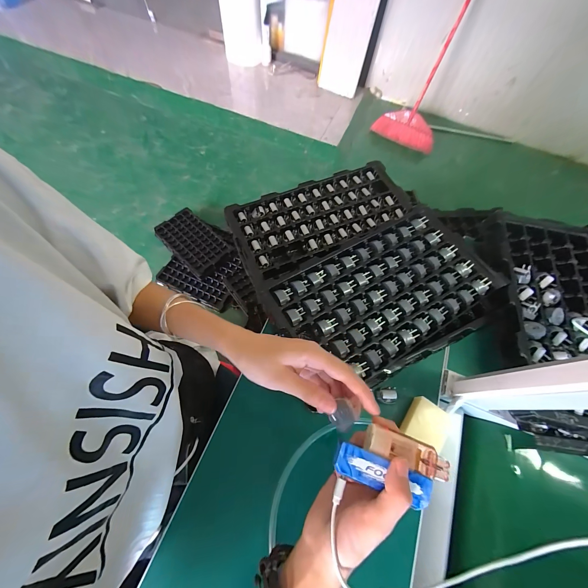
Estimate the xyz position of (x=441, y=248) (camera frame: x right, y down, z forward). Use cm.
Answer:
(26.1, -8.0, 45.4)

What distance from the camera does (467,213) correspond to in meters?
0.685

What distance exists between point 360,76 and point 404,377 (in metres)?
2.484

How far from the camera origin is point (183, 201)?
149.9 cm

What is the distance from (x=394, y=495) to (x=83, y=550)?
0.269 m

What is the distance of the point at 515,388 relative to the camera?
0.945 feet

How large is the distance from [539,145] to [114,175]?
9.743 feet

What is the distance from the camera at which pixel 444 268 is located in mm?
432

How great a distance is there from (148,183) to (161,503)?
167.0 cm

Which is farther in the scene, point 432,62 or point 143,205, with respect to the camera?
point 432,62

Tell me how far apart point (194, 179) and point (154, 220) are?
14.73 inches

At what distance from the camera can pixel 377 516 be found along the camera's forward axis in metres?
0.196

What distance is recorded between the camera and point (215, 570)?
314mm

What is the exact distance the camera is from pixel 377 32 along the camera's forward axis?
5.566 feet

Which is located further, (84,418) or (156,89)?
(156,89)

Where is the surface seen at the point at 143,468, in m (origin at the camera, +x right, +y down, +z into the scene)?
(-0.167, 0.194, 0.286)

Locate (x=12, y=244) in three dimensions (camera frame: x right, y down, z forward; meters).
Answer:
(-0.192, -0.034, 0.175)

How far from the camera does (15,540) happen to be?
161 mm

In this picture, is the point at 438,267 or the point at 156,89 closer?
the point at 438,267

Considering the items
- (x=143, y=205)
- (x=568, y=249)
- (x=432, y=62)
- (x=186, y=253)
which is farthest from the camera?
(x=432, y=62)

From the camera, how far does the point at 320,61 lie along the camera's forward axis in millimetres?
2009

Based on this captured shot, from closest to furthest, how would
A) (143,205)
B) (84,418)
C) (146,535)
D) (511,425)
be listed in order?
(84,418) < (146,535) < (511,425) < (143,205)

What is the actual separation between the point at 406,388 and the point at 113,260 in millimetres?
431
